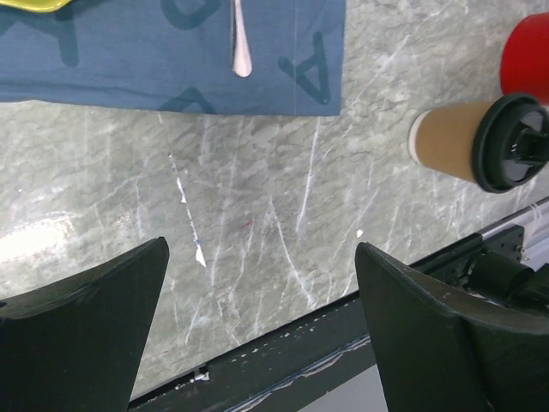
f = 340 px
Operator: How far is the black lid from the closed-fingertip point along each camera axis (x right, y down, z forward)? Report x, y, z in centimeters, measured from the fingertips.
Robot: (20.7, -6.4, 13.3)
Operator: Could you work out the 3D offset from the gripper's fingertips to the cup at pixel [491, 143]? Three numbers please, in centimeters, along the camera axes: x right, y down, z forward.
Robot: (18.8, -7.2, 12.9)
